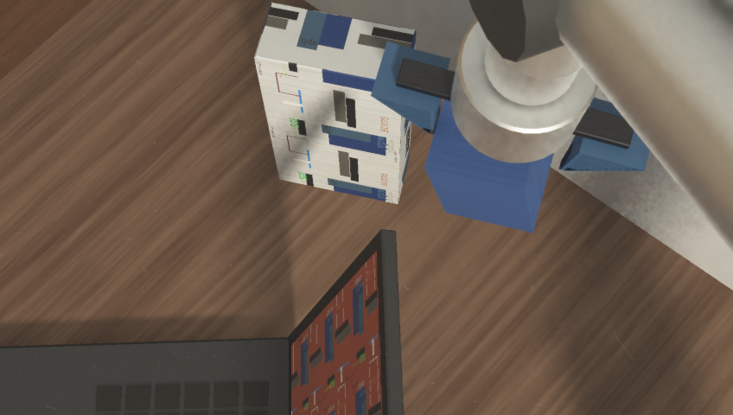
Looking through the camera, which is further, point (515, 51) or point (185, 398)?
point (185, 398)

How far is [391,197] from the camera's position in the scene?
0.767 meters

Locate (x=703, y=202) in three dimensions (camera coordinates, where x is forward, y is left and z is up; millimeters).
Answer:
(306, -93, 1)

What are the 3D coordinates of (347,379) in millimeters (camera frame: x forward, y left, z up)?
(588, 10, -92)

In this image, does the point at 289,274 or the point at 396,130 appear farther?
the point at 289,274

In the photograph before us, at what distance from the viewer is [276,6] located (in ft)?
2.099

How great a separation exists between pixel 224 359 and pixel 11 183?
0.208 metres

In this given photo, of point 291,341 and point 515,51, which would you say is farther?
point 291,341

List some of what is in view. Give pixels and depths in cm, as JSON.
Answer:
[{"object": "box", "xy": [332, 102], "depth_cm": 65.7}]

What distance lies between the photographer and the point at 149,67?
32.35 inches

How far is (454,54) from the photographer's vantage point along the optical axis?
2.463 ft

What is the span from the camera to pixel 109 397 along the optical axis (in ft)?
2.339

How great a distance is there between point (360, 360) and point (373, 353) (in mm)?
23

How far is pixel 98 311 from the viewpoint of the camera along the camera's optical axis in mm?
749

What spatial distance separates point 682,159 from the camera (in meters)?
0.310

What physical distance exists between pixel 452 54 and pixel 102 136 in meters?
0.260

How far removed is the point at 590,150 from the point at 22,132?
1.461ft

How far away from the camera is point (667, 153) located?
0.316 m
